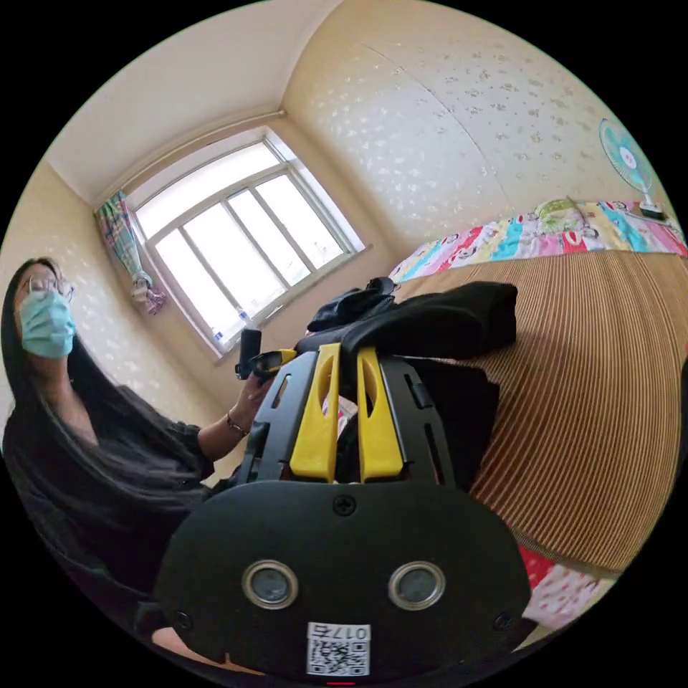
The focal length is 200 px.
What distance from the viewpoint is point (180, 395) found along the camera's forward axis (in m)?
1.145

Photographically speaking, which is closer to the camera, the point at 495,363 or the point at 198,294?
the point at 495,363

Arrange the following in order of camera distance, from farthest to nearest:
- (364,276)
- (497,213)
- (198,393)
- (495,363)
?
(364,276) → (198,393) → (497,213) → (495,363)

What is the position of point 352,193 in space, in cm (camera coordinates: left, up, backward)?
(-9.9, 170.0, -176.6)

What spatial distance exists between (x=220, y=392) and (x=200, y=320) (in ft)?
2.178

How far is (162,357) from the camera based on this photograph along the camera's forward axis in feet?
3.921

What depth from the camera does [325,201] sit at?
178.2cm

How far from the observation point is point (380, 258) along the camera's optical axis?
6.304 ft

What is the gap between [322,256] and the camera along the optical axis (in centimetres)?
196.6

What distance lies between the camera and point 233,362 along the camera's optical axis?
62.67 inches

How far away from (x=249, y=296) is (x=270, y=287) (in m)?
0.214

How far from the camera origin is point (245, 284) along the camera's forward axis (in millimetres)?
1694

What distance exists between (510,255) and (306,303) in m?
1.549

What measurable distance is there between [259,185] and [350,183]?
38.63 inches

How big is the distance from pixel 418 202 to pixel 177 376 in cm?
243.7

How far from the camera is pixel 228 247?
1599mm

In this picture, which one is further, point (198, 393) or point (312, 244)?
point (312, 244)

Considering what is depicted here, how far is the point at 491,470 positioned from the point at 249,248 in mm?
2178

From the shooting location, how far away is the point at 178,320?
1.373 m

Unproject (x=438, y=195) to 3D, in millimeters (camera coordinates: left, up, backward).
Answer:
(-749, 1222, -1175)

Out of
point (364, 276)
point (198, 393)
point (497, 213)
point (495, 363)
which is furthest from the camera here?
point (364, 276)

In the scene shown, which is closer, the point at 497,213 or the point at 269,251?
the point at 497,213

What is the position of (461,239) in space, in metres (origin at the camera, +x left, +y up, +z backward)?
(-0.849, 0.811, -1.161)
